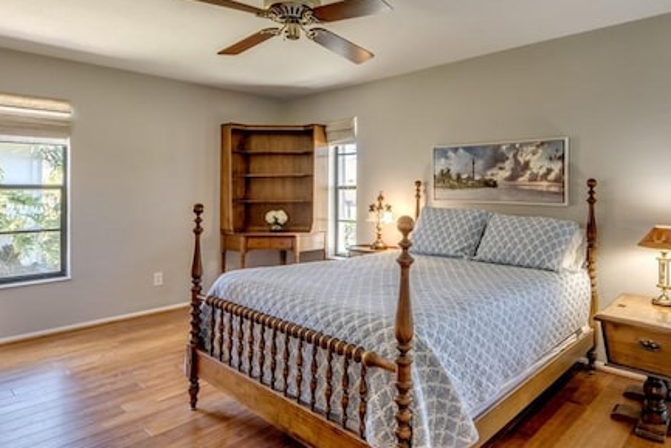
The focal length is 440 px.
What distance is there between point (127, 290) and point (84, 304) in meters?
0.38

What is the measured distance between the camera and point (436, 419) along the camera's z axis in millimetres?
1674

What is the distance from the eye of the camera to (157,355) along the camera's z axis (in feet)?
12.0

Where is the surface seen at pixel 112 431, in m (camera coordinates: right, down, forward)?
(-1.18, 1.11, 2.54)

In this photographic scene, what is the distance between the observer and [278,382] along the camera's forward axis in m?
2.23

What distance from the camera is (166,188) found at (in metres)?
4.90

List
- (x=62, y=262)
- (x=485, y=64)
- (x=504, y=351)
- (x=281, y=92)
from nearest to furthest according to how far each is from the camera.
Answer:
(x=504, y=351)
(x=485, y=64)
(x=62, y=262)
(x=281, y=92)

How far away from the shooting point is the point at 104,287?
4.56 meters

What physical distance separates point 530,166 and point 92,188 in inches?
156

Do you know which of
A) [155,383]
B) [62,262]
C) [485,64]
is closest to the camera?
[155,383]

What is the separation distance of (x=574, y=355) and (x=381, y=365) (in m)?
1.86

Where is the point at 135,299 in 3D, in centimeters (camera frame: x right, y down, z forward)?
(-200, 77, 477)

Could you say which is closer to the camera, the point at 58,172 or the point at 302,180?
the point at 58,172

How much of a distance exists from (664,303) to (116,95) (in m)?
4.88

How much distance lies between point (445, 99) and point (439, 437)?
10.2 feet

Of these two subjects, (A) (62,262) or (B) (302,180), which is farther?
(B) (302,180)

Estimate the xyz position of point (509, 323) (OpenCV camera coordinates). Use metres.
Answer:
(0.87, 0.49, 2.13)

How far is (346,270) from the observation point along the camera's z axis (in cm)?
290

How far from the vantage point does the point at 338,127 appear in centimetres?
502

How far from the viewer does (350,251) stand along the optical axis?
14.9ft

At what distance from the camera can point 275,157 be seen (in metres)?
5.47

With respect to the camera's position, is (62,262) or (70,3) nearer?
(70,3)

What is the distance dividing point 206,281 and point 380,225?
2.19 meters
